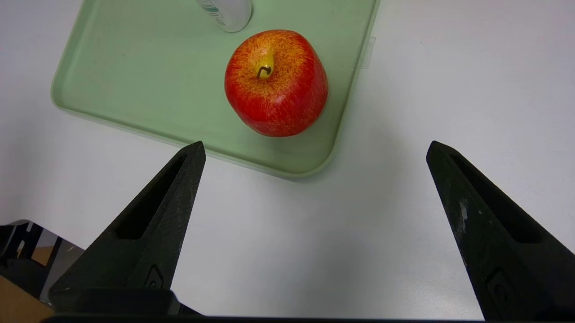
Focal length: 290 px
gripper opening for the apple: 70 mm.
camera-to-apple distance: 200 mm.
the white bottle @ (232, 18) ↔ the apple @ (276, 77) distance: 130 mm.
